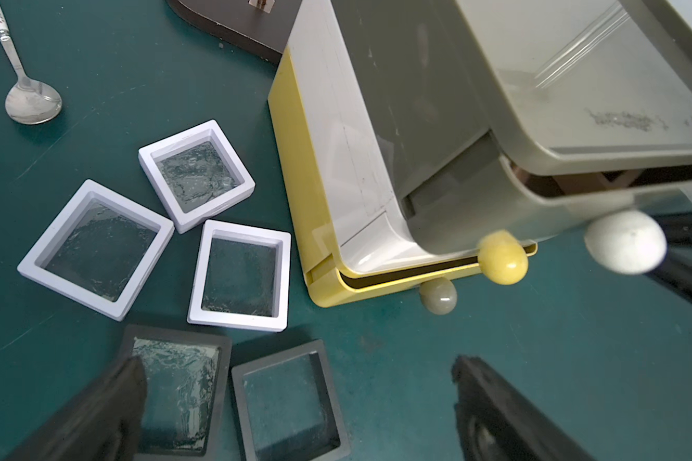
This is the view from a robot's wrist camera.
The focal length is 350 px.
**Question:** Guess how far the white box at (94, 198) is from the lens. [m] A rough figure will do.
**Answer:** About 0.25 m

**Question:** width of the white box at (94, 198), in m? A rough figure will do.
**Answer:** About 0.07 m

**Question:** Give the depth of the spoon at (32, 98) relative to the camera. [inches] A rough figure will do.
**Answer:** About 10 in

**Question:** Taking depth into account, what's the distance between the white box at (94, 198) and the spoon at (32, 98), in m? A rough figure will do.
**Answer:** About 0.09 m

